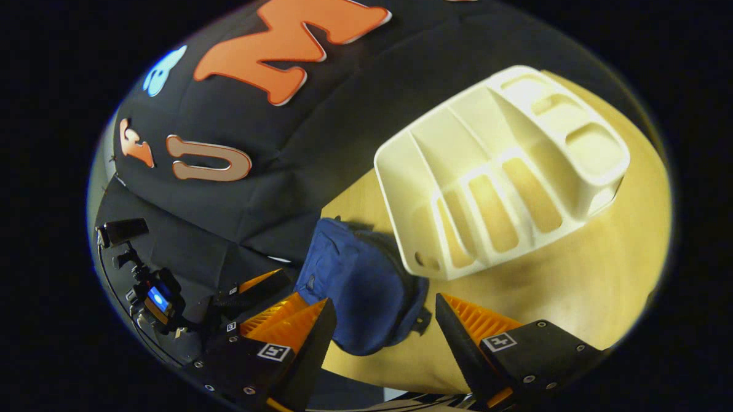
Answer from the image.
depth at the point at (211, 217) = 65 centimeters
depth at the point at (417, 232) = 34 centimeters
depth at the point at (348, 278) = 39 centimeters
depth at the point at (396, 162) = 35 centimeters
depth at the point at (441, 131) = 30 centimeters
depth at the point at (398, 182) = 37 centimeters
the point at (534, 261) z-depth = 23 centimeters
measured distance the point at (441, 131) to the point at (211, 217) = 89 centimeters
